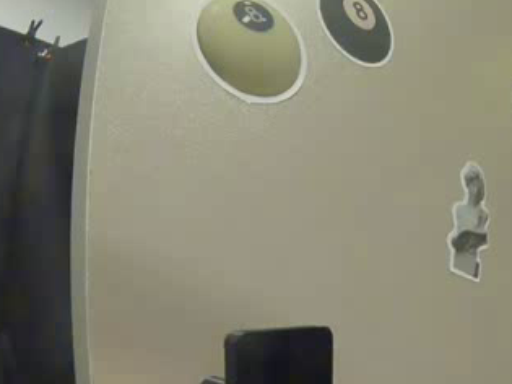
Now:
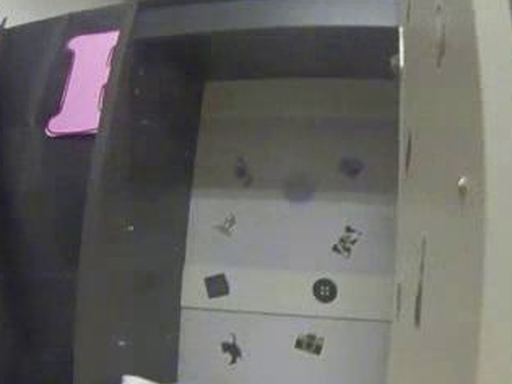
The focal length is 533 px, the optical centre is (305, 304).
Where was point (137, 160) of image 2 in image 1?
hidden
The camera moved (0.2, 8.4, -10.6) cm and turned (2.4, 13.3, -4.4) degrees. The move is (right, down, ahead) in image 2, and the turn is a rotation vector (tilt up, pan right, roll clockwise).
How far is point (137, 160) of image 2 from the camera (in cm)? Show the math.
In image 1: hidden, so can't triangulate
Depth by eye ≈ 61.8 cm
